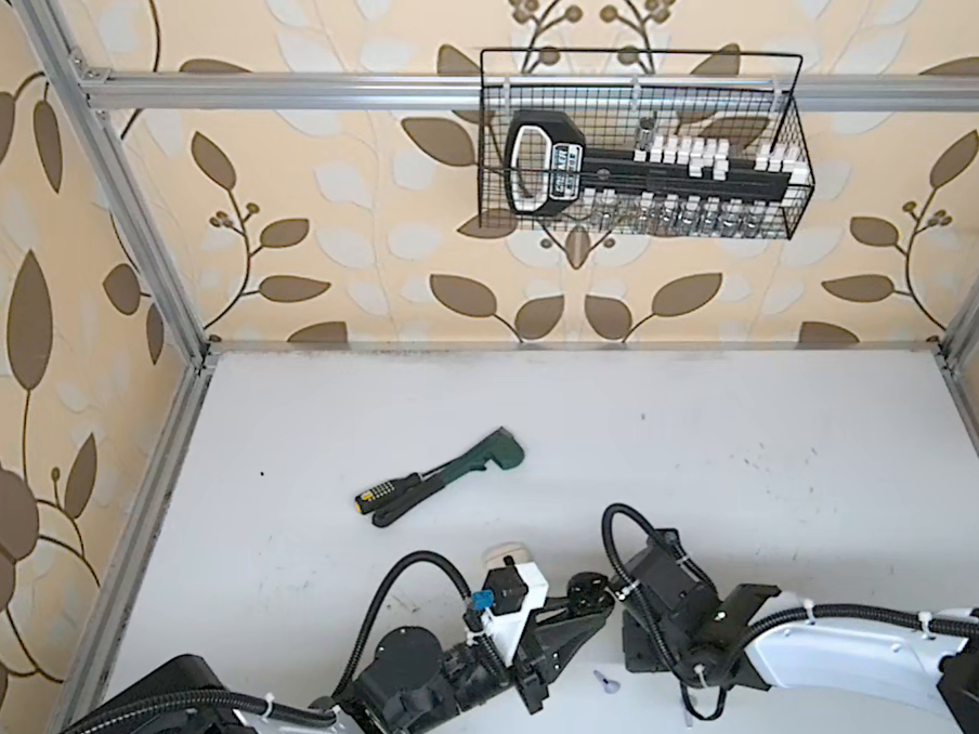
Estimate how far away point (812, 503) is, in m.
1.056
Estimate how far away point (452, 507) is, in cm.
106.8
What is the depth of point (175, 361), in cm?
124.0
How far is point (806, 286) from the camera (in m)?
1.176
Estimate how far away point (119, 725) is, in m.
0.437
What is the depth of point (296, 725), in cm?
55.8
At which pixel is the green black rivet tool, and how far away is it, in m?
(500, 449), 1.087 m
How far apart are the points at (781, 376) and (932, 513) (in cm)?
30.1
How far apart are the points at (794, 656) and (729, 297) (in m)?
0.708
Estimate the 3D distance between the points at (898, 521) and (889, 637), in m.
0.548
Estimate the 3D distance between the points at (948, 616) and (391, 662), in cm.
40.6
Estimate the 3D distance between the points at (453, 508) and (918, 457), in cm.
64.2
